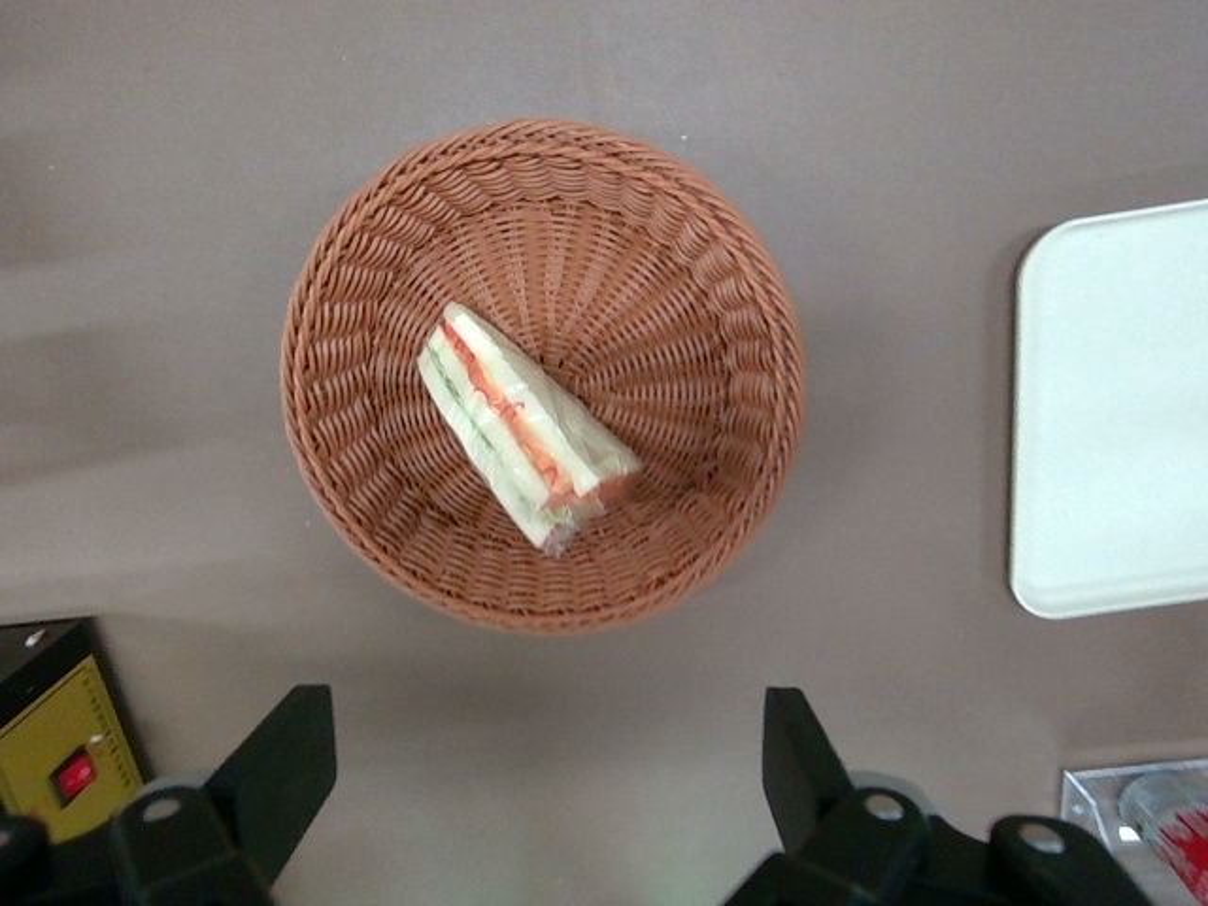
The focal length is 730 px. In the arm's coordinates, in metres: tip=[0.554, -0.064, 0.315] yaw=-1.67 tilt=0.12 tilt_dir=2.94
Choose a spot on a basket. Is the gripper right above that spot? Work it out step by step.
Basket: pixel (361, 361)
Spot straight below the gripper: (587, 444)
Error right in the picture ≈ -0.139 m
Error up in the picture ≈ 0.031 m
Picture right, in the arm's axes = (cos(yaw), sin(yaw)) = (cos(-1.67), sin(-1.67)) = (-0.099, -0.995)
Picture up, in the arm's axes = (-sin(yaw), cos(yaw)) = (0.995, -0.099)
Move = error right * picture right + error up * picture up = -0.139 * (-0.099, -0.995) + 0.031 * (0.995, -0.099) = (0.045, 0.135) m
New position = tip + move = (0.554, -0.064) + (0.045, 0.135) = (0.599, 0.071) m
Distance to move = sqrt(0.045^2 + 0.135^2) = 0.142 m
Lined up (within 0.02 m)? 0.142 >= 0.02, so no
